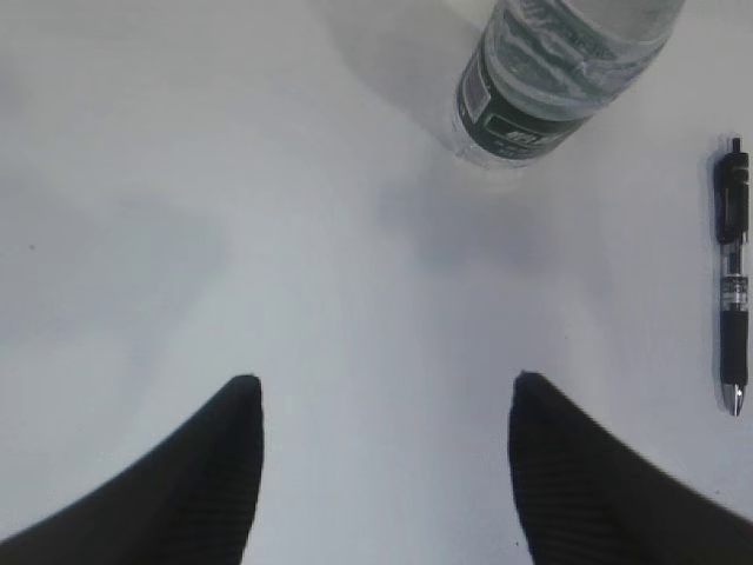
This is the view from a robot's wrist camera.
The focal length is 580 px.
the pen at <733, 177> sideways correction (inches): 7 right
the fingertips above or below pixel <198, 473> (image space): above
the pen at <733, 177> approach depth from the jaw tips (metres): 0.19
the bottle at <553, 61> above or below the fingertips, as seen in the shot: above
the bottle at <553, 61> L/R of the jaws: right
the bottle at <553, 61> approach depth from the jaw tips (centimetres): 10
